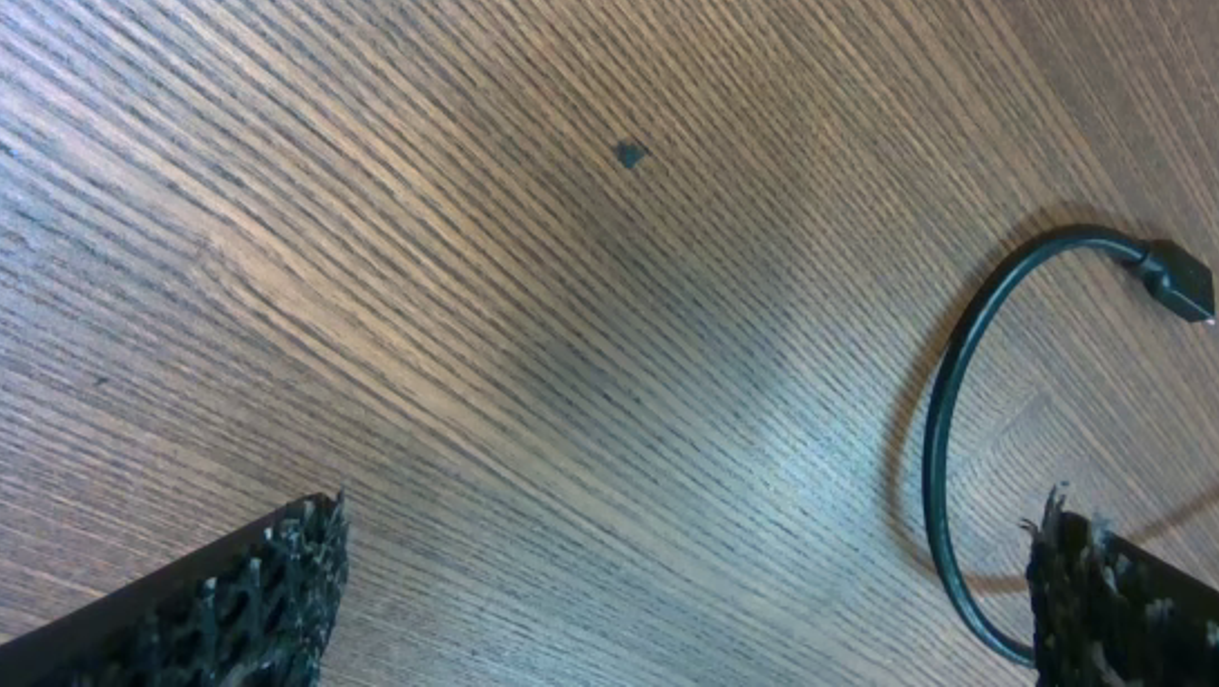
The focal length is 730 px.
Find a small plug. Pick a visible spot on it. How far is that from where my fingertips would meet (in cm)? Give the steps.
Where the fingertips would meet: at (692, 543), depth ≈ 9.5 cm
Small plug: at (1177, 280), depth ≈ 18.5 cm
Forward = object depth − fingertip depth = 18.5 − 9.5 = 9.0 cm
Right of the fingertips ≈ 12.4 cm
Down from the fingertips ≈ -3.5 cm
Distance = √(forward² + right² + down²) = √(9.0² + 12.4² + (-3.5)²) = 15.7 cm
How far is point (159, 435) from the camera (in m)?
0.12
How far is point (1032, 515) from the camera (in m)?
0.21
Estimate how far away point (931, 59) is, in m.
0.15
